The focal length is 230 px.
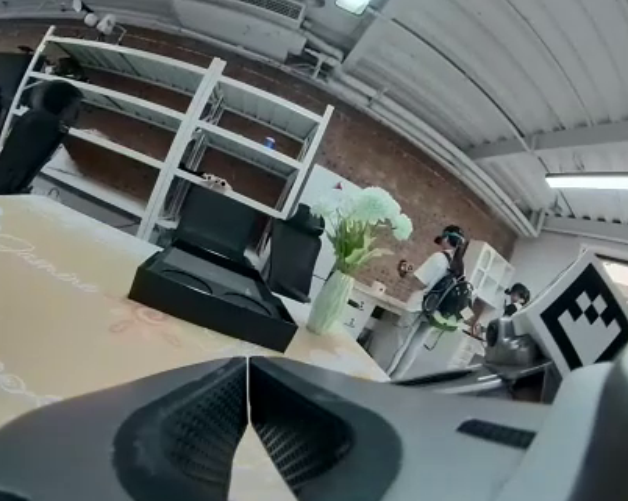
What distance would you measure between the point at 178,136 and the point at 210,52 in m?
1.360

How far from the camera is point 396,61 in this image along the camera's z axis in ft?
6.427

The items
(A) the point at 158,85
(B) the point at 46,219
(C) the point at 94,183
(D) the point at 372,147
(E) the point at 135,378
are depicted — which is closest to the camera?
(E) the point at 135,378

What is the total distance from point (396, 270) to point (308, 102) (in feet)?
6.968

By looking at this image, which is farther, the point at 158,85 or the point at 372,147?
the point at 372,147

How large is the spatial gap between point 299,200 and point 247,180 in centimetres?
69.8

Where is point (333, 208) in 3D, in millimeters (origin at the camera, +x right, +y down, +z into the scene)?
(32, -67, 381)

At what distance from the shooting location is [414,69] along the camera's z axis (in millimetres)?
1975

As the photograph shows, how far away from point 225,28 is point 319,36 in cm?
93.1

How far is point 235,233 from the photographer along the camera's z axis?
4.895ft

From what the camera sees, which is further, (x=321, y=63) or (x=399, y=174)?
(x=399, y=174)

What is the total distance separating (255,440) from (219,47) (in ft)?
9.966

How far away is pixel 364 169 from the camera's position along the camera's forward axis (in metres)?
2.599

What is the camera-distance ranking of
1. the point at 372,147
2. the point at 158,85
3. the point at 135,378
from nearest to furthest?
the point at 135,378, the point at 158,85, the point at 372,147

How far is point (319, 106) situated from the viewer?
234.0cm

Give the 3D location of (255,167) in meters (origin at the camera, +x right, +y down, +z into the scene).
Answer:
(-0.553, -0.828, 2.208)

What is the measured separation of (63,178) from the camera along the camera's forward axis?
123.1 centimetres

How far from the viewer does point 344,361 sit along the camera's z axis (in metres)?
0.387

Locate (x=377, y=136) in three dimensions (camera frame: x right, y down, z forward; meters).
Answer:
(0.759, -1.265, 2.585)

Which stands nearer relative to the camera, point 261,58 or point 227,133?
point 227,133

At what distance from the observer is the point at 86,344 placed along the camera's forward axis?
0.129 meters

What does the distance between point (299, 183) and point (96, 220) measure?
5.010 ft

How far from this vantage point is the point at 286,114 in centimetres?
183.0
